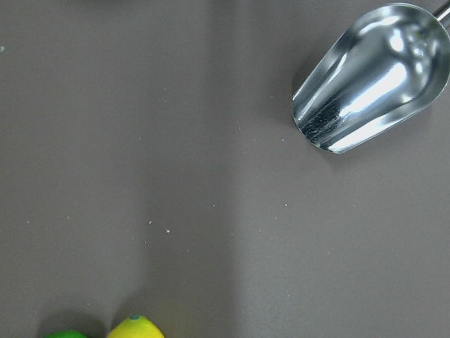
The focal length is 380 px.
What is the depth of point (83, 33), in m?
0.377
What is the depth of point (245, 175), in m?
0.371
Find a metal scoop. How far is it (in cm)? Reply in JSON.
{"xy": [370, 76], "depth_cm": 34.7}
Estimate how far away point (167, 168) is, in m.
0.373
